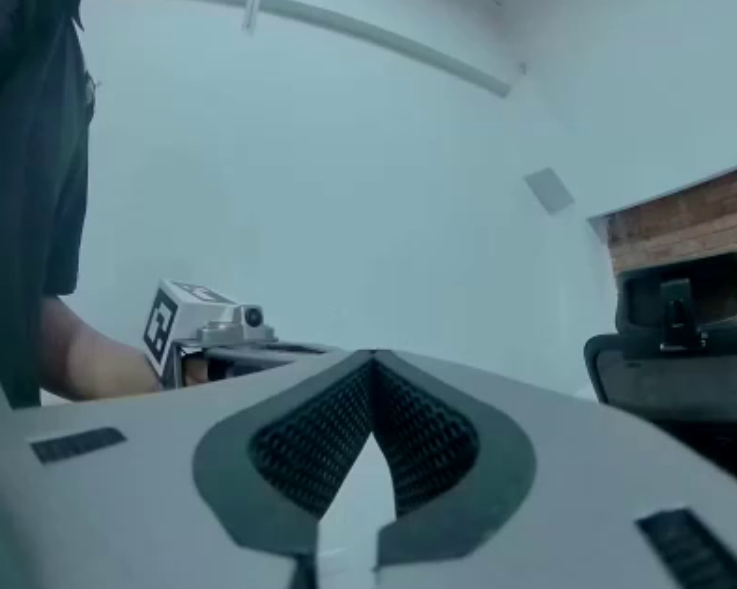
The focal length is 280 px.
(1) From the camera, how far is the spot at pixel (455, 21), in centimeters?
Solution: around 96.4 centimeters
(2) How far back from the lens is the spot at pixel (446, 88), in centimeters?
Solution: around 96.9 centimeters
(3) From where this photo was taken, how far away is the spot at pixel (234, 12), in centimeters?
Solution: around 61.2 centimeters
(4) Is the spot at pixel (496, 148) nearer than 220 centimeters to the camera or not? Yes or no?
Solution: yes
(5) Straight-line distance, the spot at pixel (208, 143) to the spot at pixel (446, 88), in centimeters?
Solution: around 97.8 centimeters
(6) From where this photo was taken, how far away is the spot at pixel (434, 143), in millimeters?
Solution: around 922 millimeters
